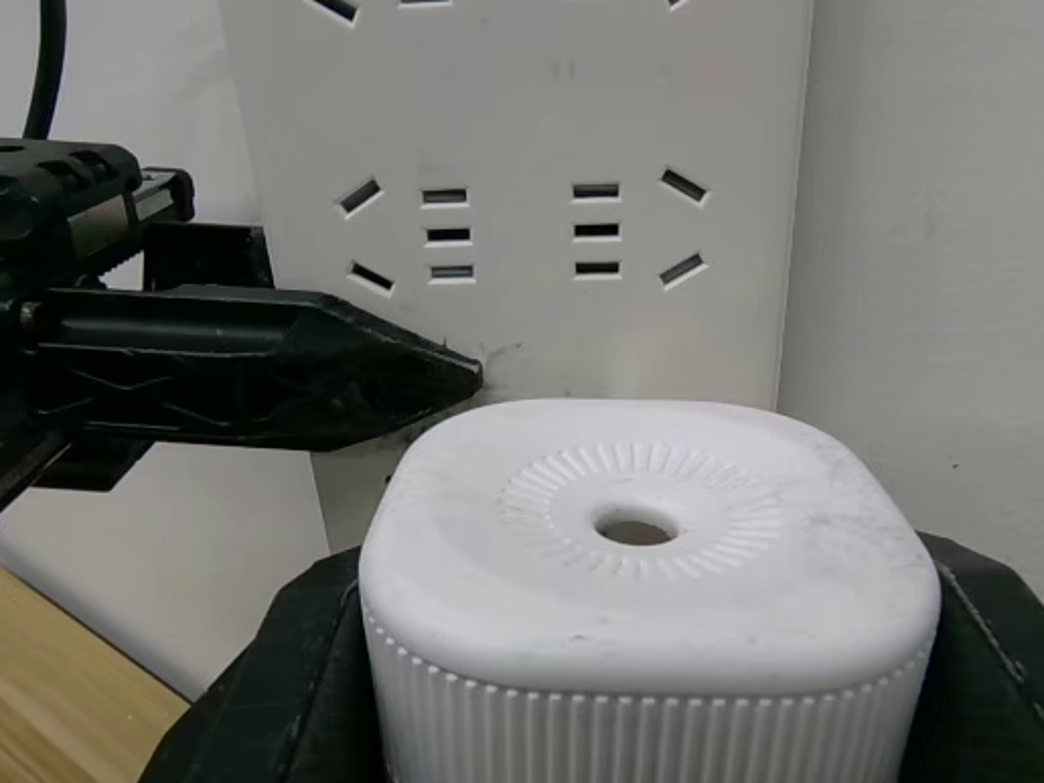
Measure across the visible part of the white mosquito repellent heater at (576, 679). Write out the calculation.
Real size: about 4.9 cm
Endpoints: (374, 679), (923, 679)
Size in the image = 923 - 374 = 549 px
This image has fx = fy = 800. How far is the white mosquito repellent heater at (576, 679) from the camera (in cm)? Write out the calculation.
Depth = focal length * real size / size in the image = 800 * 4.9 / 549 = 7.1 cm
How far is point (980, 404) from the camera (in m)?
0.16
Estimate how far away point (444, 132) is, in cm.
11.9
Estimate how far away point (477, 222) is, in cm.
12.6
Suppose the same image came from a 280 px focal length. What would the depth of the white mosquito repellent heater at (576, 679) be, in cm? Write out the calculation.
Depth = focal length * real size / size in the image = 280 * 4.9 / 549 = 2.5 cm
